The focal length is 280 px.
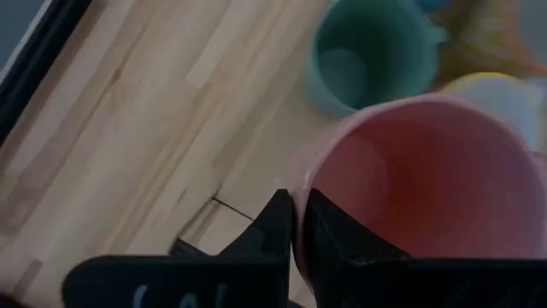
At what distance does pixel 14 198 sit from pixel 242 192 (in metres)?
0.265

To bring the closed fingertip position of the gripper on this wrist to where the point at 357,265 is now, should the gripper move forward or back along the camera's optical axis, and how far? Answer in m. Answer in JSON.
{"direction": "back", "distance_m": 0.054}

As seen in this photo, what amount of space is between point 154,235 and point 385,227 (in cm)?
27.2

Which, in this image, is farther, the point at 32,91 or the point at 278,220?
the point at 32,91

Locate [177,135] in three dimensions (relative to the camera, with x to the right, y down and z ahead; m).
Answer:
(-0.114, -0.025, 0.320)

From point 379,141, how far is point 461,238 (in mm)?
60

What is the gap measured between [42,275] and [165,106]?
0.805ft

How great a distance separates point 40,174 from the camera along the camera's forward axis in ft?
1.024

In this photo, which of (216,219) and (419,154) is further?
(216,219)

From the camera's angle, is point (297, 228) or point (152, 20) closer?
point (297, 228)

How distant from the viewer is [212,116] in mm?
321

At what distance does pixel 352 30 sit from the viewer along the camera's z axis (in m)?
0.239

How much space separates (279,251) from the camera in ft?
0.200

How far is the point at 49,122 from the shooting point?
0.309 metres

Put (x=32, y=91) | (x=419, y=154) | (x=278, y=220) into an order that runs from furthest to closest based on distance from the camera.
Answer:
1. (x=32, y=91)
2. (x=419, y=154)
3. (x=278, y=220)

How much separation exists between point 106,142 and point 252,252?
12.58 inches

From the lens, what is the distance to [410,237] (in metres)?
0.146

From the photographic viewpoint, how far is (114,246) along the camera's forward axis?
32.4cm

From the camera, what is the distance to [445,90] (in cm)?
18.7

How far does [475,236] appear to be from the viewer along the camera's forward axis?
12.4 cm

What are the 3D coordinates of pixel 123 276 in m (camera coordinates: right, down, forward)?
(-0.019, 0.015, 0.034)

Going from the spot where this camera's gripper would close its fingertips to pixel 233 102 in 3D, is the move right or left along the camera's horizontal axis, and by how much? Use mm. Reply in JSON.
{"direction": "left", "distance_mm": 59}

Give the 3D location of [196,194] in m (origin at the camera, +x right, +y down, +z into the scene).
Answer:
(-0.094, 0.044, 0.326)

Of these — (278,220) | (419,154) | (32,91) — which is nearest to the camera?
(278,220)

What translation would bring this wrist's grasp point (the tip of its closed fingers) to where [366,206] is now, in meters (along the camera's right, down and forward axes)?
(0.043, 0.010, 0.052)

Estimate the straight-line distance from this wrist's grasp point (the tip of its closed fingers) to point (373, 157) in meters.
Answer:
0.069

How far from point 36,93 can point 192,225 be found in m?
0.229
